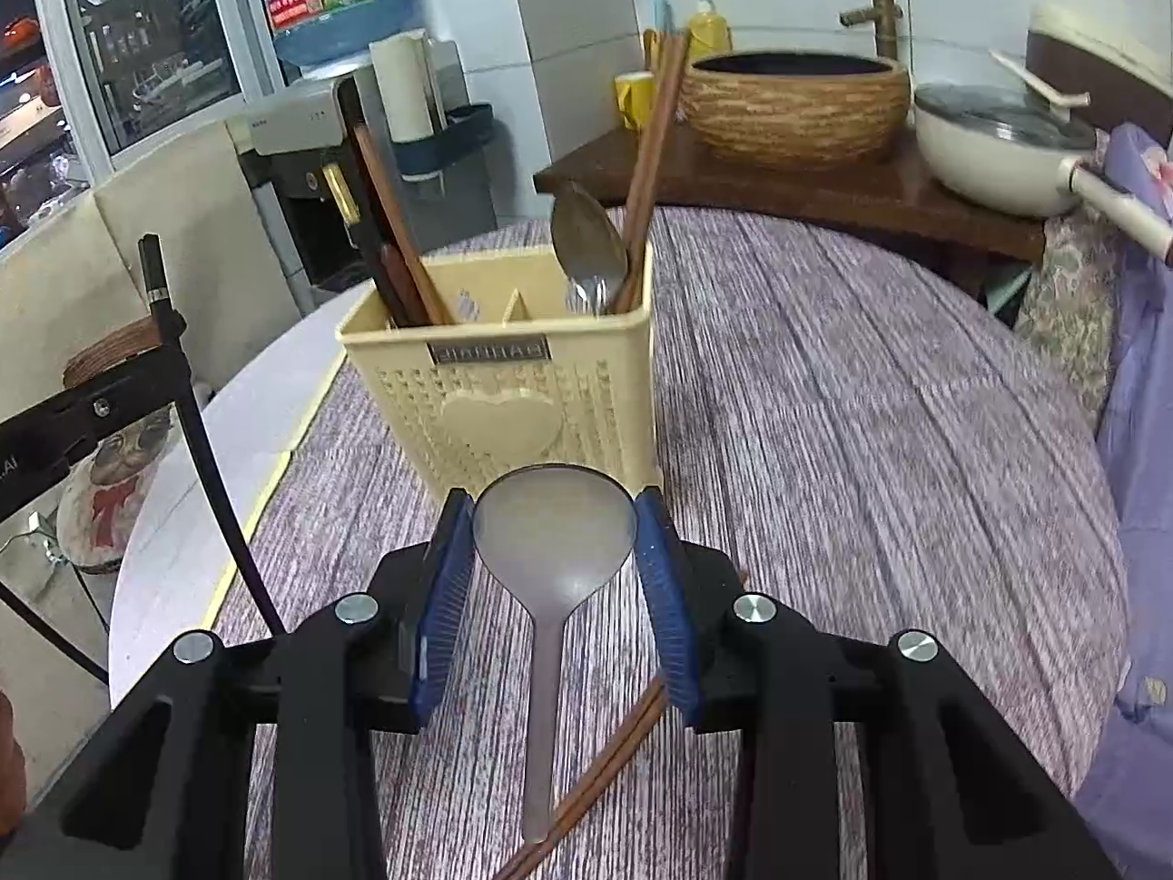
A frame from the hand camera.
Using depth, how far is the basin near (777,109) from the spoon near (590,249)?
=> about 541 mm
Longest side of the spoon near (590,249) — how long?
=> about 52 mm
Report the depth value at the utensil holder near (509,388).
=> about 237 mm
